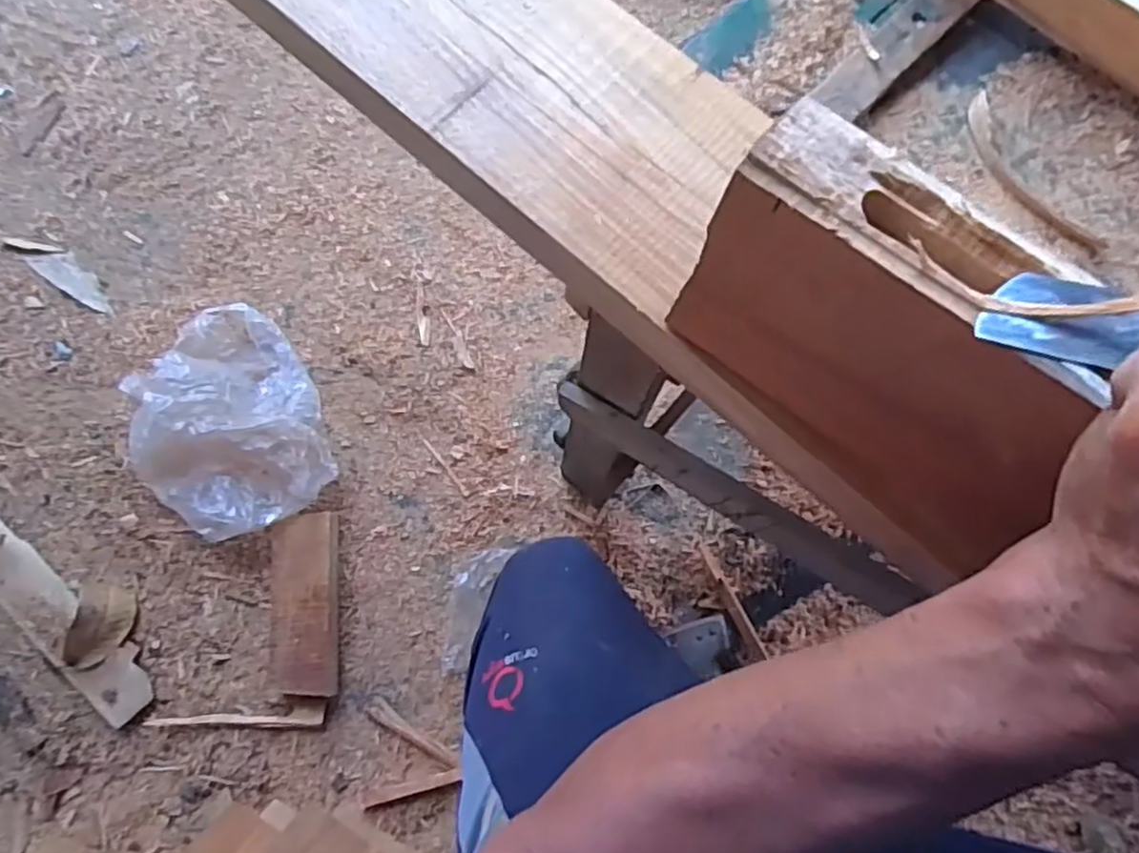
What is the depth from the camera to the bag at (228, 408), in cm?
73.5
